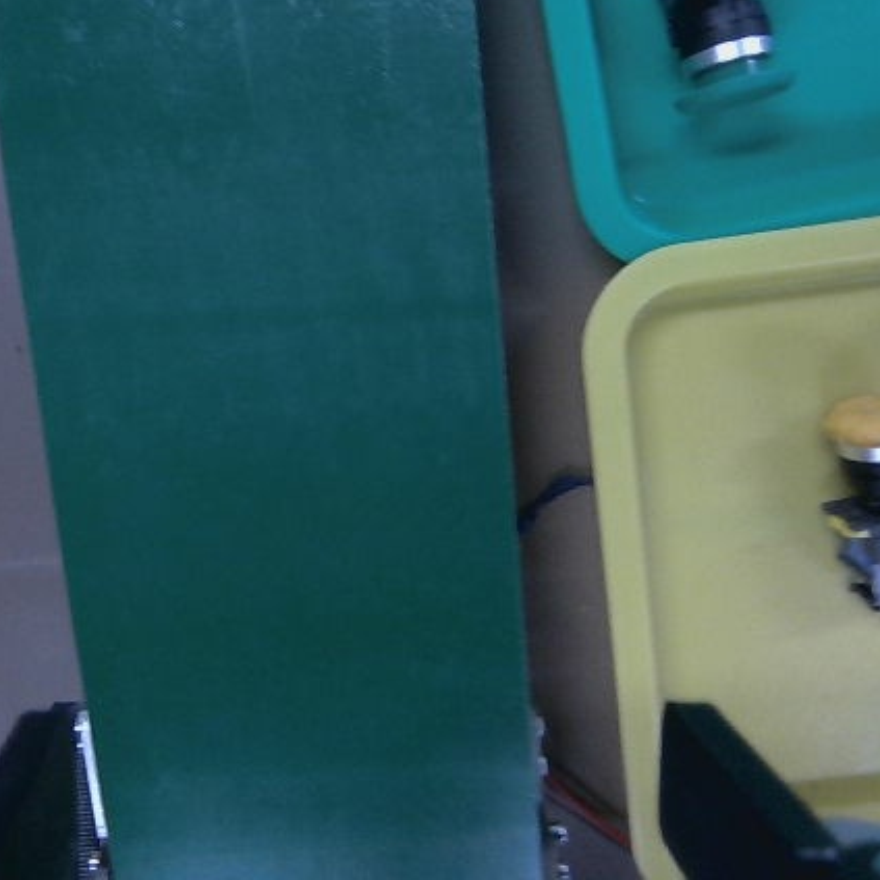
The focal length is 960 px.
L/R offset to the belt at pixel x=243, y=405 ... 28 mm left
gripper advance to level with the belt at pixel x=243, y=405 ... 150 mm
